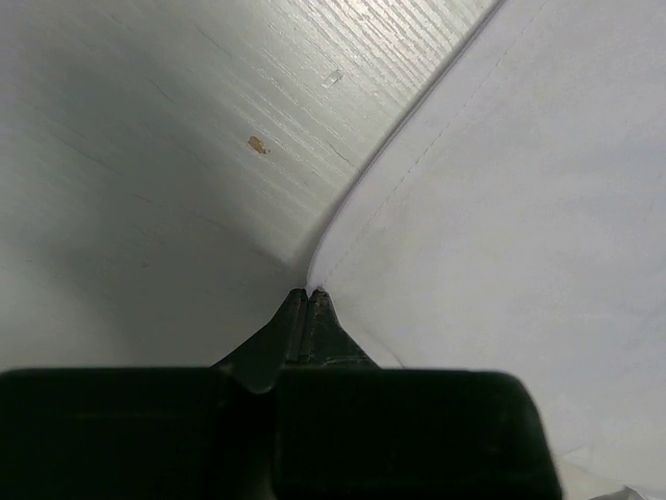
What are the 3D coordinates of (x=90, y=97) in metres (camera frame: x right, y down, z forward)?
(-0.061, -0.041, 0.105)

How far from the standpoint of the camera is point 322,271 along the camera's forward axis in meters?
0.15

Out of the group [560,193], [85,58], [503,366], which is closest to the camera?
[85,58]

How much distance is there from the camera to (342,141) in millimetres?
125

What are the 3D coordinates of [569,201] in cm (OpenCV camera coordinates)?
(9.1, -1.9, 15.0)

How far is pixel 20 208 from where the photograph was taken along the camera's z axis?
117 mm

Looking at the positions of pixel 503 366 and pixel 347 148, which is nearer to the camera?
pixel 347 148

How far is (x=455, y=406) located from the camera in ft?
0.11

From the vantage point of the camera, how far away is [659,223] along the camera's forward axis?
163 mm

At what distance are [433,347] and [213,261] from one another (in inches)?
4.00

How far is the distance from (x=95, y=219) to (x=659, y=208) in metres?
0.20

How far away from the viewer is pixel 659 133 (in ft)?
0.46

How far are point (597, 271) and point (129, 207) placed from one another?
7.23 inches

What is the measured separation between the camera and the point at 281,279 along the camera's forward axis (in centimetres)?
14.7

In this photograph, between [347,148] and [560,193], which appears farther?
[560,193]

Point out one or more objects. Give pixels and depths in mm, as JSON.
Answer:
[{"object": "white cloth", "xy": [520, 208], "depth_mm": 148}]

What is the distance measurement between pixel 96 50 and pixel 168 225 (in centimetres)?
5.0

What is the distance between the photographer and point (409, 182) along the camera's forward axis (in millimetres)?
135
